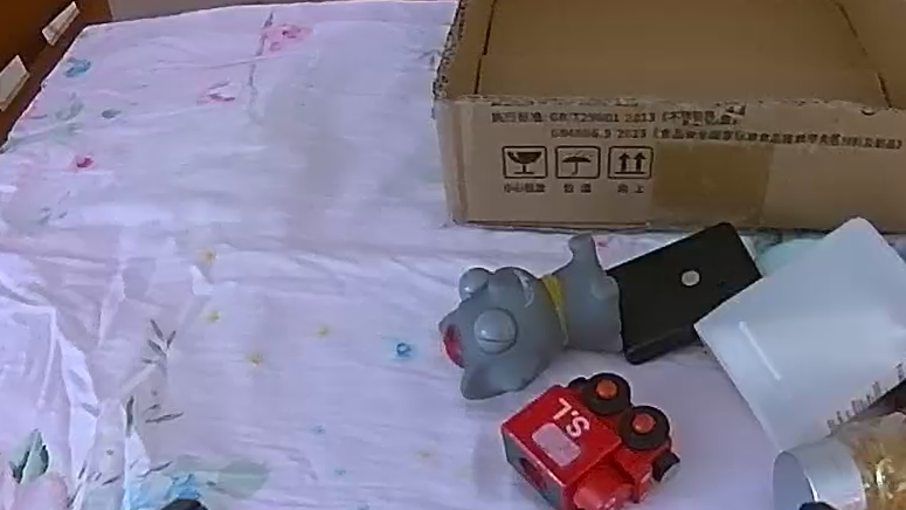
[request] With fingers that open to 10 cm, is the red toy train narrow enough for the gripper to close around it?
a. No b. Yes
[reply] b
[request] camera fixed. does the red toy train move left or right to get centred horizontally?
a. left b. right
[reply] a
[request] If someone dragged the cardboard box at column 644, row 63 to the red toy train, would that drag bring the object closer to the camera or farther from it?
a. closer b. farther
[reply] a
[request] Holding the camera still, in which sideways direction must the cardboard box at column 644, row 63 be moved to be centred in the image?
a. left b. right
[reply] a
